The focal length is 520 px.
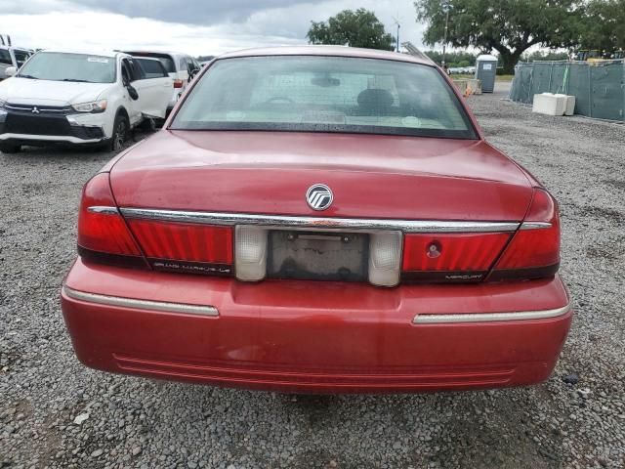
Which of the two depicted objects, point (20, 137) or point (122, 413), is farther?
point (20, 137)

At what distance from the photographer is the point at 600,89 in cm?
1622

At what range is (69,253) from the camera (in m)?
4.28

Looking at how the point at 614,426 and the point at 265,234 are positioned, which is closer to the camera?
the point at 265,234

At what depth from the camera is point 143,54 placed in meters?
13.5

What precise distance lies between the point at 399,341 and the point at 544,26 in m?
60.4

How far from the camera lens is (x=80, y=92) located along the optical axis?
8.09 meters

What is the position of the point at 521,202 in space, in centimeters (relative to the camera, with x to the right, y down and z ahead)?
(73, -11, 181)

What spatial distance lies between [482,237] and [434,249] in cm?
17

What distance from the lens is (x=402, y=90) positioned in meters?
2.82

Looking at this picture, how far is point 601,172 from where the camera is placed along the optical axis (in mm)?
8500

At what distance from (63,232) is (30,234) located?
28 centimetres

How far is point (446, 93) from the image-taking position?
286 centimetres

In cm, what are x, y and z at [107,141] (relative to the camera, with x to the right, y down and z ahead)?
(-332, -151, 845)

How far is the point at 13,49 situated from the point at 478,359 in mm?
24453

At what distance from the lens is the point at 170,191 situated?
1.77m

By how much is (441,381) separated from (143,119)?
32.7 ft

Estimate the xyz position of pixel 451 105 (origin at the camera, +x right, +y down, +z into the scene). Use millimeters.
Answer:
(748, -695, 2797)

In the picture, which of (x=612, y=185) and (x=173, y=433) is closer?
(x=173, y=433)

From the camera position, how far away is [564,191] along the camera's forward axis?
708cm

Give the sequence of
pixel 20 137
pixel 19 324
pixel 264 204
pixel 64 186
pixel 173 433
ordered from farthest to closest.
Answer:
pixel 20 137, pixel 64 186, pixel 19 324, pixel 173 433, pixel 264 204

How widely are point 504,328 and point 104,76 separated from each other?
8.86m

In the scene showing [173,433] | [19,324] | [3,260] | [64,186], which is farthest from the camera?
[64,186]
